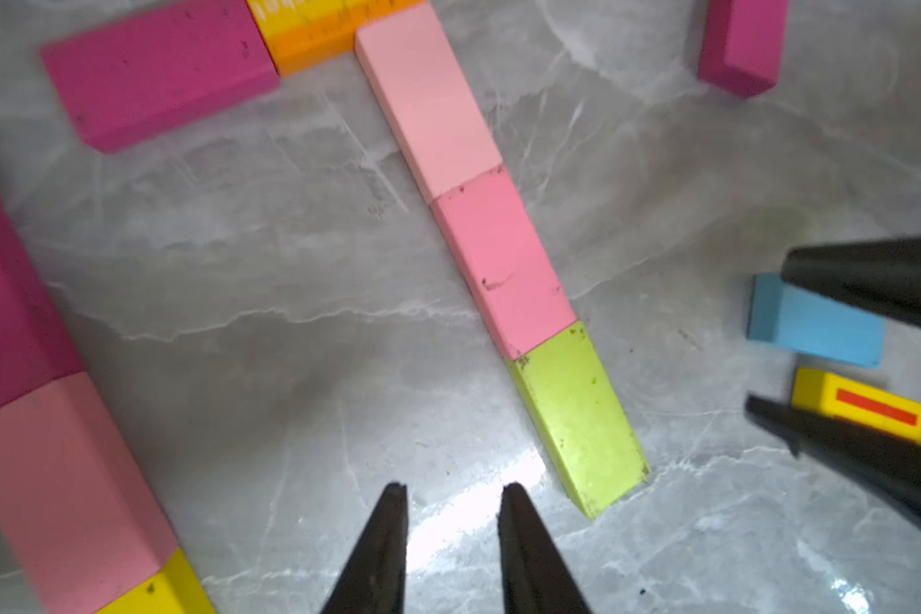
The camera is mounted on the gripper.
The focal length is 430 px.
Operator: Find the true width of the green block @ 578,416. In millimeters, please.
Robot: 32
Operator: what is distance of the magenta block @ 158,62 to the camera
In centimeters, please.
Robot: 13.3
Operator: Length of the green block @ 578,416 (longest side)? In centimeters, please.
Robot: 6.1
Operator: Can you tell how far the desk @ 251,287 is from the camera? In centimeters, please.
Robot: 14.9
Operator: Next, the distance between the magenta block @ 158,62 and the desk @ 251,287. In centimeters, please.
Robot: 7.1
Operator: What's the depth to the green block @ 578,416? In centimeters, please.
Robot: 15.6
